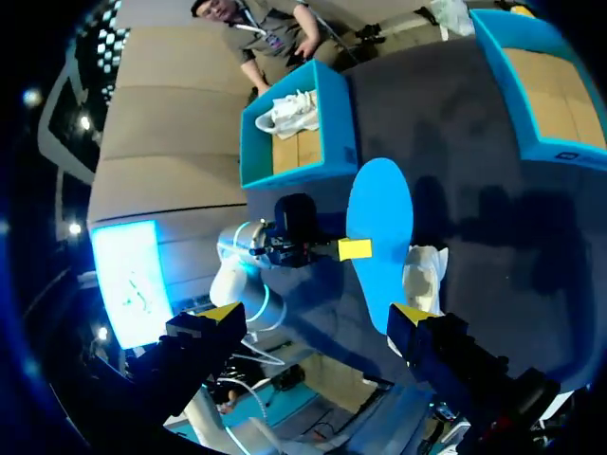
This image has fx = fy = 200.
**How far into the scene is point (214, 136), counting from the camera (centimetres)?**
About 186.1 centimetres.

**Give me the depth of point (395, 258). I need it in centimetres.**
About 22.5 centimetres.

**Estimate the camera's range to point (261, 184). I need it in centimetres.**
About 58.8 centimetres.

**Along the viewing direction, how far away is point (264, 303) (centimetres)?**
About 39.7 centimetres.

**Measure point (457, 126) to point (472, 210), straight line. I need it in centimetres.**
About 18.5 centimetres.

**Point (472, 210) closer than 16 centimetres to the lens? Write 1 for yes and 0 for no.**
0

